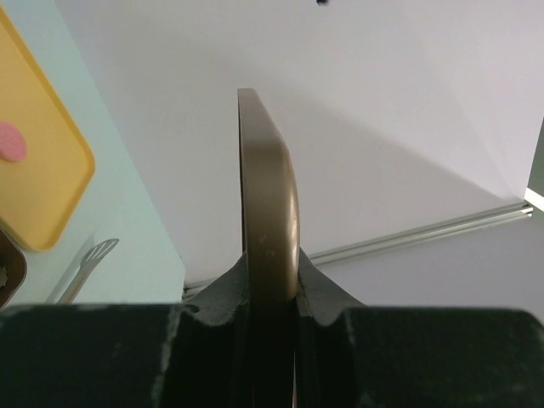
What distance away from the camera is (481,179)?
0.806m

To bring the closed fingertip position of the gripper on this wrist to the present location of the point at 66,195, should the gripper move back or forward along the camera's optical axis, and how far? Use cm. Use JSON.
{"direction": "forward", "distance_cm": 29.5}

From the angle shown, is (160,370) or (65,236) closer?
(160,370)

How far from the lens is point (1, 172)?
34.8cm

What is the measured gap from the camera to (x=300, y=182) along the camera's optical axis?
30.15 inches

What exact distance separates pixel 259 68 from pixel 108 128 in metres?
0.305

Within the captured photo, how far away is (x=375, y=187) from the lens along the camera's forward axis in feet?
2.594

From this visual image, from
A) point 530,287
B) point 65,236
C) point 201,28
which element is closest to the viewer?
point 65,236

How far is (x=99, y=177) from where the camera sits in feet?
1.789

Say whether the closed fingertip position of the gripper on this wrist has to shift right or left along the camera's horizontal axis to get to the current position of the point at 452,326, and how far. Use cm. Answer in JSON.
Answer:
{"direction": "right", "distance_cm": 1.9}

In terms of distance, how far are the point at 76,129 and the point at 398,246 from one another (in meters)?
0.761

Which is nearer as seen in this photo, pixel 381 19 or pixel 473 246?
pixel 381 19

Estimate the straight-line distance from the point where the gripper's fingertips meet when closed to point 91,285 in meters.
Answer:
0.406

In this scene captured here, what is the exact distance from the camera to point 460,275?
0.783 metres

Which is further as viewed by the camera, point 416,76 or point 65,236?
point 416,76

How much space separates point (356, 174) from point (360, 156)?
0.045 m

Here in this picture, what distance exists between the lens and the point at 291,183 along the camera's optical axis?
78 mm

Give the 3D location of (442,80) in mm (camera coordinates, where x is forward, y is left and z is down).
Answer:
(665, -336, -255)

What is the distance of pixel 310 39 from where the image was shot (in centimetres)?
60.8

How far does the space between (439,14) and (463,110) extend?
8.22 inches

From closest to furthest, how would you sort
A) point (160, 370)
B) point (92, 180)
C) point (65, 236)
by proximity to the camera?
point (160, 370), point (65, 236), point (92, 180)

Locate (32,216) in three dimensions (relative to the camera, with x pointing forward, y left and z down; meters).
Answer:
(0.376, 0.278, 0.011)

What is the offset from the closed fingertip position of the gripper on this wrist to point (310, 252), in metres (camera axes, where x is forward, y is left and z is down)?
(0.733, -0.094, 0.104)

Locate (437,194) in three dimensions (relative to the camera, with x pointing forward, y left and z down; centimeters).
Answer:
(81.8, -39.9, -3.0)

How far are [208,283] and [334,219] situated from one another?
1.238 feet

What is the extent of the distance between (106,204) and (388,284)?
63.7cm

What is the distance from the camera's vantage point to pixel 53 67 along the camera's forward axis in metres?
0.489
